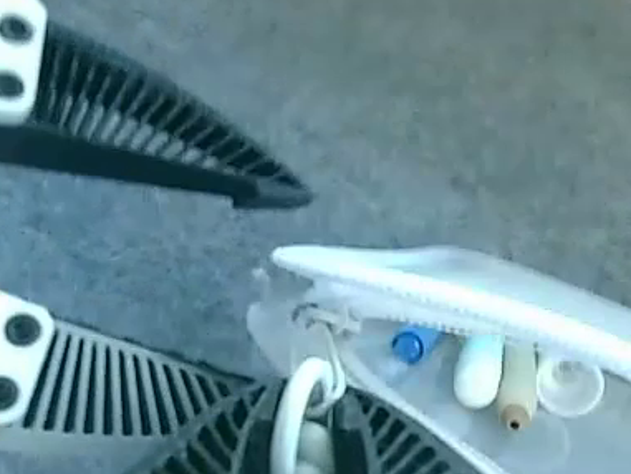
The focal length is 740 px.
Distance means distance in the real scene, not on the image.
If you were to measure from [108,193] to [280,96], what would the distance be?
0.12 meters

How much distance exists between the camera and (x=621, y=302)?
1.115ft

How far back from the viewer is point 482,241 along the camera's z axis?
0.36 metres

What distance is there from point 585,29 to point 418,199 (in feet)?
0.70

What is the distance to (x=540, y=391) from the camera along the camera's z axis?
12.01 inches

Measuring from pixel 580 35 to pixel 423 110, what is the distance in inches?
5.67

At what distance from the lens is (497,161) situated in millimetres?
401

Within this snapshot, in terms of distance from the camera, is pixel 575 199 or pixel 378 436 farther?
pixel 575 199

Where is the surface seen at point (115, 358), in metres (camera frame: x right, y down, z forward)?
(-0.035, 0.021, 0.132)

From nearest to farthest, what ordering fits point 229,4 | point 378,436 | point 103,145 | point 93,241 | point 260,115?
point 378,436
point 103,145
point 93,241
point 260,115
point 229,4

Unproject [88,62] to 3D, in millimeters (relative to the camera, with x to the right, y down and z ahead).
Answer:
(-42, -32, 142)

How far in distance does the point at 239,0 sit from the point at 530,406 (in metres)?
0.32

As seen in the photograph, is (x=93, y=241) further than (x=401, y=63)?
No

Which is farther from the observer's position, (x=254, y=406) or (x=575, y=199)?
(x=575, y=199)

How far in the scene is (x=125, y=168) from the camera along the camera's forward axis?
0.481 ft

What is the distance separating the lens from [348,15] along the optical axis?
48.6 cm

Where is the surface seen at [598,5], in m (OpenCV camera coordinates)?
(0.197, -0.161, 0.516)

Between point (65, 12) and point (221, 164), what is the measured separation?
1.187ft

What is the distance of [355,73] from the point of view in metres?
0.45

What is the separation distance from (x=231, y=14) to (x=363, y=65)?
0.09 meters

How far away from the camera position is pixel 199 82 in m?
0.43

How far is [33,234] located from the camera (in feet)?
1.14

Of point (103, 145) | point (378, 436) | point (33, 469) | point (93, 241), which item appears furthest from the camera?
point (93, 241)
